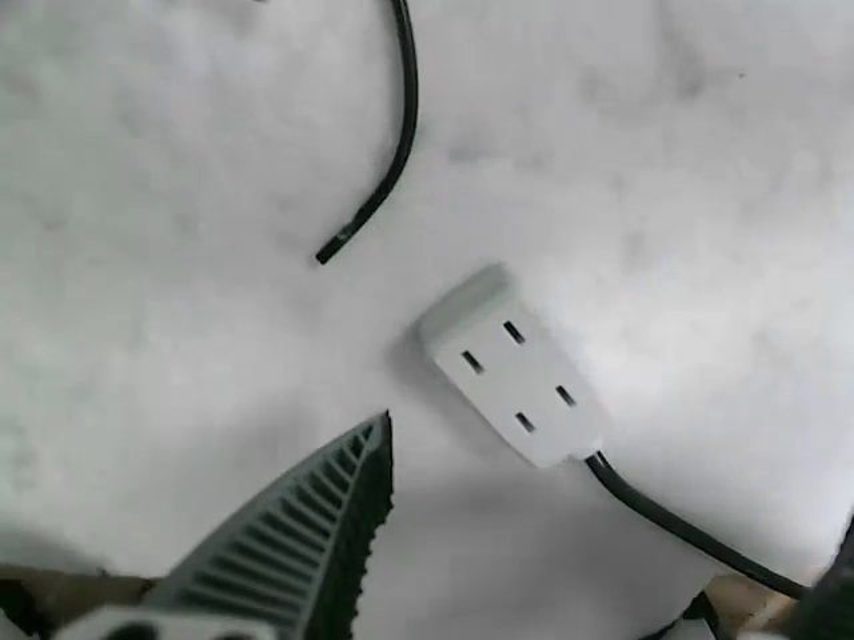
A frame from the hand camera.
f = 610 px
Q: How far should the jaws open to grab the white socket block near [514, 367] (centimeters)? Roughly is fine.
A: roughly 3 centimeters
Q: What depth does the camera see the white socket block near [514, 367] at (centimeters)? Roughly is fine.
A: roughly 16 centimeters
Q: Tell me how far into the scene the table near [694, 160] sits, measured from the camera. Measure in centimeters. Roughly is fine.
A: roughly 14 centimeters
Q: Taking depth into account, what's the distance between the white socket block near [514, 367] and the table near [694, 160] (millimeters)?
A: roughly 66 millimeters
